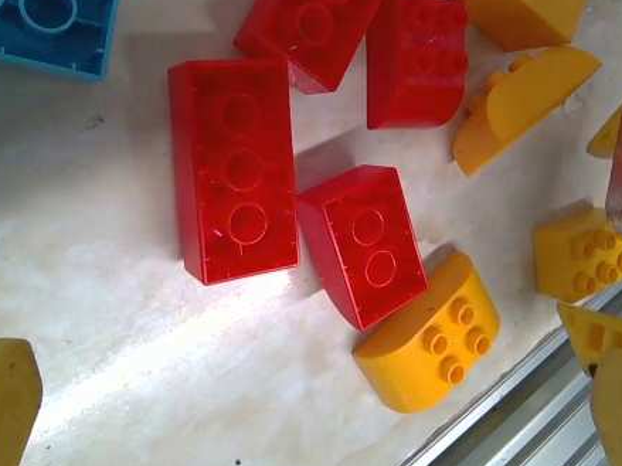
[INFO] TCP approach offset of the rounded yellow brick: 9.0 cm.
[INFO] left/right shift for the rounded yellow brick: Right 4.2 cm.
